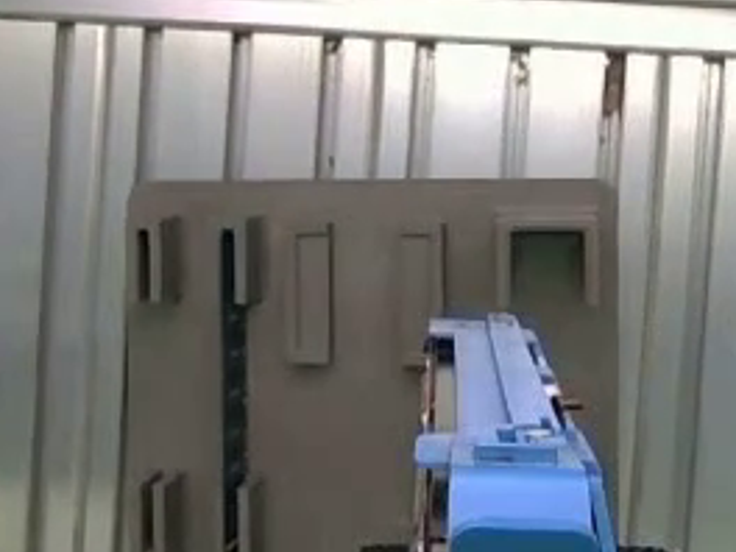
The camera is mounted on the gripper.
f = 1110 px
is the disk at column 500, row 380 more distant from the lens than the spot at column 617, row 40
No.
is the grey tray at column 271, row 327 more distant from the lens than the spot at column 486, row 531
Yes.
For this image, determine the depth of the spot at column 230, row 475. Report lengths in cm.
46.3 centimeters.
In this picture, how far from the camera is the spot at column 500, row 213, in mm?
452 millimeters.
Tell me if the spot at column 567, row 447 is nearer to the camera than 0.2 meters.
Yes.
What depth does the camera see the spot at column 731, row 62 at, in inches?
17.3 inches.
